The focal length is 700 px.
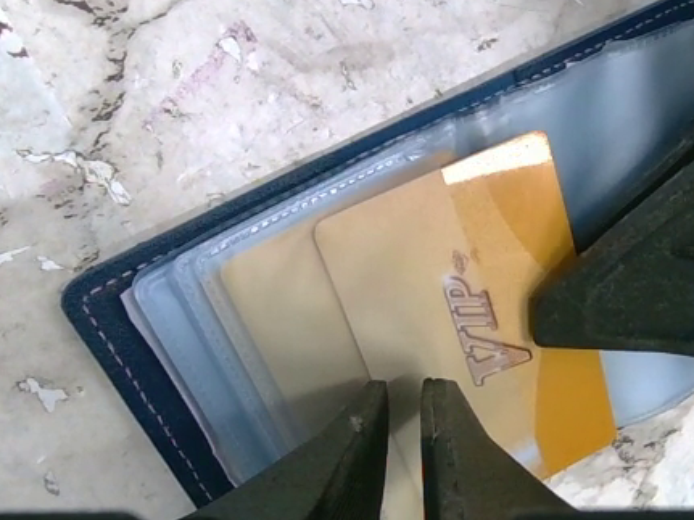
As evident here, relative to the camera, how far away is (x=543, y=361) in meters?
0.16

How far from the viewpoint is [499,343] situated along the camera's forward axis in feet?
0.51

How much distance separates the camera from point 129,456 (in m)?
0.15

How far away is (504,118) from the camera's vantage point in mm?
150

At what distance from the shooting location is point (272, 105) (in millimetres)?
140

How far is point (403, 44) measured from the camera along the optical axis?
0.14 metres

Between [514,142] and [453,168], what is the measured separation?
0.050 feet

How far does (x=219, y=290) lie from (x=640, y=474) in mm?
142

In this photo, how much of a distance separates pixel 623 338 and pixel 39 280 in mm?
118

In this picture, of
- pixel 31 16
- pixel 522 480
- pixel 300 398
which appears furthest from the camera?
pixel 300 398

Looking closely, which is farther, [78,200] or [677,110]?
[677,110]

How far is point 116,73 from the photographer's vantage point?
0.428 feet

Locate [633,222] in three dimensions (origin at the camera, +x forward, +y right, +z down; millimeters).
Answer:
(138, 59, -8)

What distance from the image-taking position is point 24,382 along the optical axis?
138mm

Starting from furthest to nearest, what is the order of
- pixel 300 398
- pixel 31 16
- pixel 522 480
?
1. pixel 300 398
2. pixel 31 16
3. pixel 522 480

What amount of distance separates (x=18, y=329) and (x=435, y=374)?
0.270 feet

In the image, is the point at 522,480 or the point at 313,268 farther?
the point at 313,268

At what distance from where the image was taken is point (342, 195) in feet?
0.47

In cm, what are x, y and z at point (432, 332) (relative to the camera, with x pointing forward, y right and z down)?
(15.1, 1.9, 1.6)

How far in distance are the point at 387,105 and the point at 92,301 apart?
0.07 meters

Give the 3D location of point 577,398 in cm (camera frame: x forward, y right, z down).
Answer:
(16.6, 5.7, 3.4)

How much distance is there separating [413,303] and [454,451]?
0.178 feet
